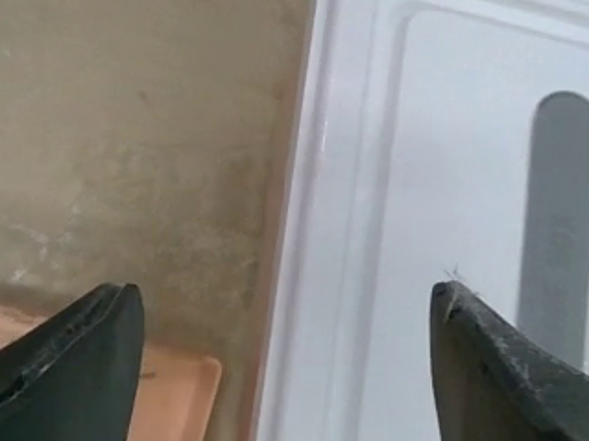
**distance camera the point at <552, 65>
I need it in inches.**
12.2

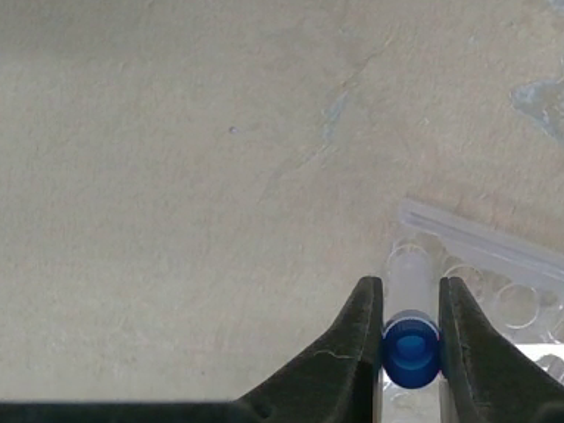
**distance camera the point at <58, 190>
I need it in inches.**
10.0

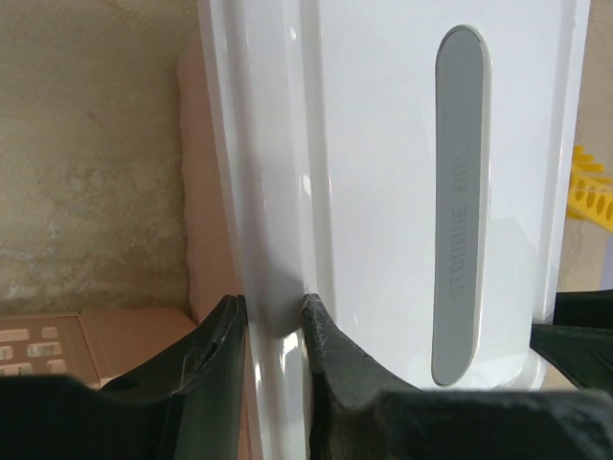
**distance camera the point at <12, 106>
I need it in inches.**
8.4

